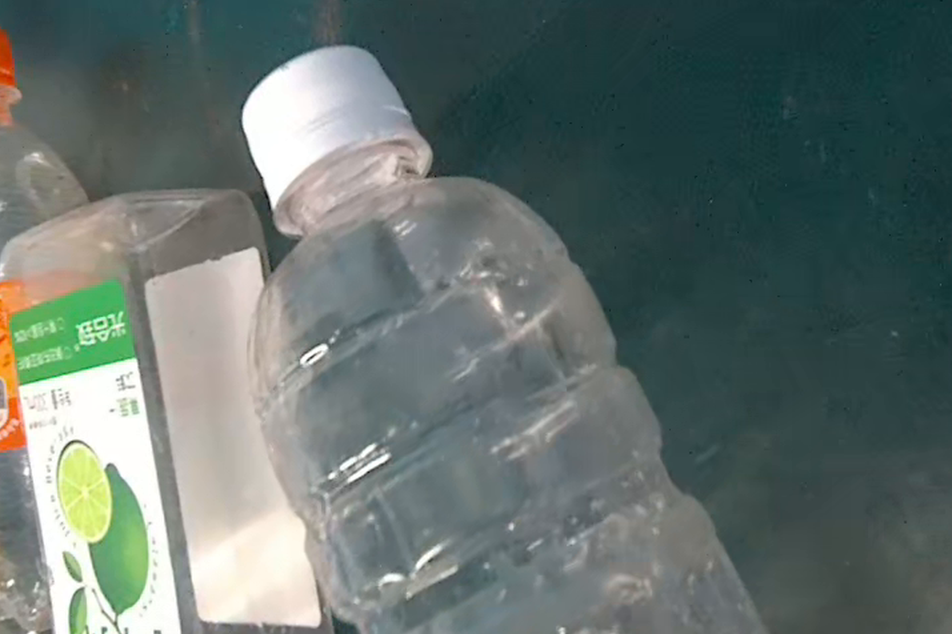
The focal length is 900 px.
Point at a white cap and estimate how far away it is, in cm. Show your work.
Position in the image: (326, 104)
Edges: (248, 141), (399, 95)
Size in the image = sqrt((399 - 248)^2 + (141 - 95)^2) = 158 px
Real size ≈ 2.9 cm
Depth = focal length * real size / size in the image = 900 * 2.9 / 158 = 16.5 cm
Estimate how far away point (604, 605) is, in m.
0.129
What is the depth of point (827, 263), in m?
0.152
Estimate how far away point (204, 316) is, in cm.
21.0
